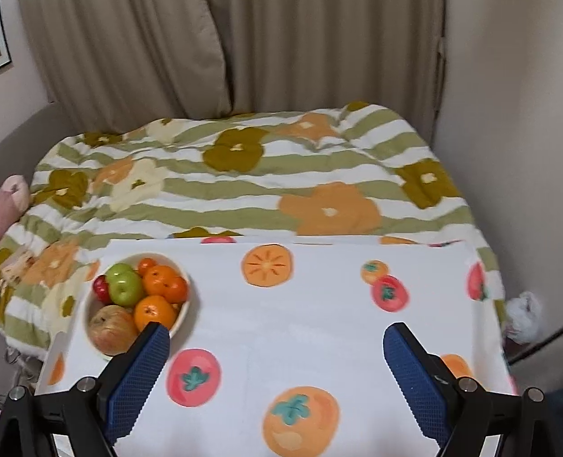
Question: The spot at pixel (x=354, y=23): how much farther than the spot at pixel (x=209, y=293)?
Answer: 56.3 centimeters.

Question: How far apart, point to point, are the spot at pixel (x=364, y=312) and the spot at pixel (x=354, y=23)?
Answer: 122.7 centimeters.

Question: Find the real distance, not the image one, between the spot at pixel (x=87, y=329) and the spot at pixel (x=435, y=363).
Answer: 44.8 centimeters.

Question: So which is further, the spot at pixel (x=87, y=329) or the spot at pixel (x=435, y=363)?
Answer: The spot at pixel (x=87, y=329).

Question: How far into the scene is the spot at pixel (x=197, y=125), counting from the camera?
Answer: 114.4 centimeters.

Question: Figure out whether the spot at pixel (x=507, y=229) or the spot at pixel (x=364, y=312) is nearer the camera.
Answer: The spot at pixel (x=364, y=312).

